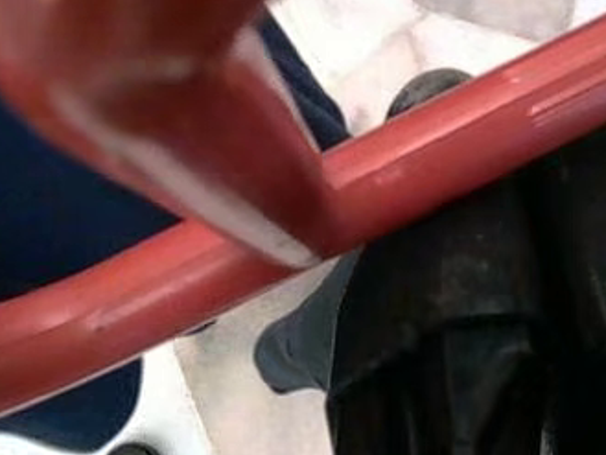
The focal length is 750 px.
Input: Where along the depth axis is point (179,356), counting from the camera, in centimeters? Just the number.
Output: 73.8
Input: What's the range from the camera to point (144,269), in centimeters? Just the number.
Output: 7.0
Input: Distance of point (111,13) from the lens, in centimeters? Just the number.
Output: 5.1
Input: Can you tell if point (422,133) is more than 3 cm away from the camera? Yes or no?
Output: Yes
